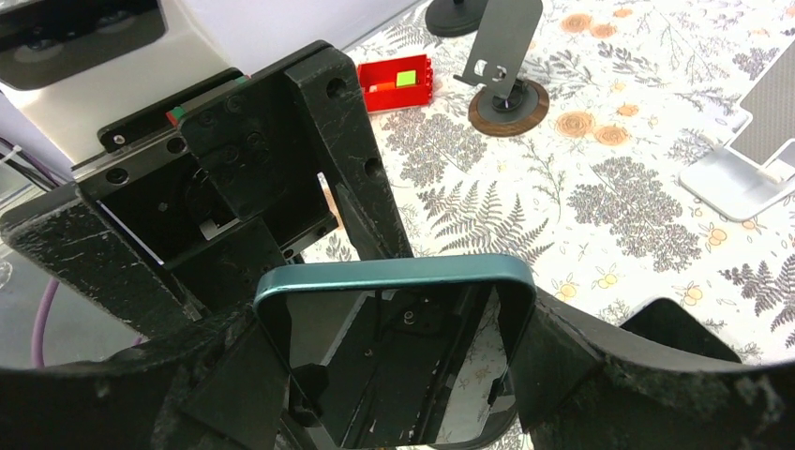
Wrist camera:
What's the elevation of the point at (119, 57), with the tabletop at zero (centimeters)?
It's 31.4 cm up.

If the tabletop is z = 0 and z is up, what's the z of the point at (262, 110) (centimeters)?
It's 28.0 cm up.

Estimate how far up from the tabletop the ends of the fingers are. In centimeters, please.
The tips are 22.7 cm up.

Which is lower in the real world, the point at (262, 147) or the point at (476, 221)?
The point at (476, 221) is lower.

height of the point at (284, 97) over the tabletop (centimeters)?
Its height is 27.9 cm.

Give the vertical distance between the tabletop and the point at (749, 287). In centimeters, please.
Its height is 0.0 cm.

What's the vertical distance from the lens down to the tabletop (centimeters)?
It's 35.6 cm up.

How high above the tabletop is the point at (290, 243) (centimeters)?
It's 21.7 cm up.

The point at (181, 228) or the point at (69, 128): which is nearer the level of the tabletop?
The point at (181, 228) is lower.

